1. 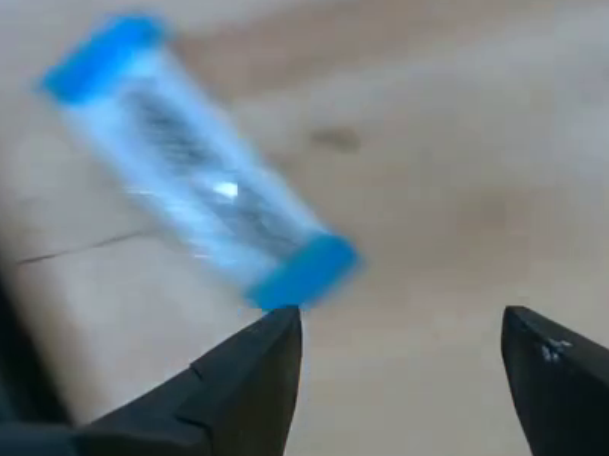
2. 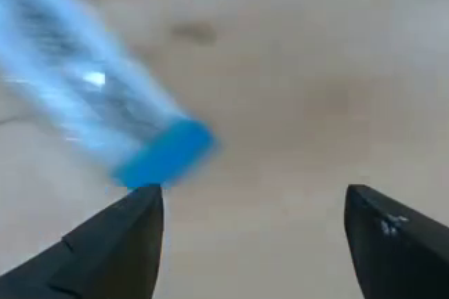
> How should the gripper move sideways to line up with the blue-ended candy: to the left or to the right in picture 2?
left
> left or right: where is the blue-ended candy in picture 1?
left
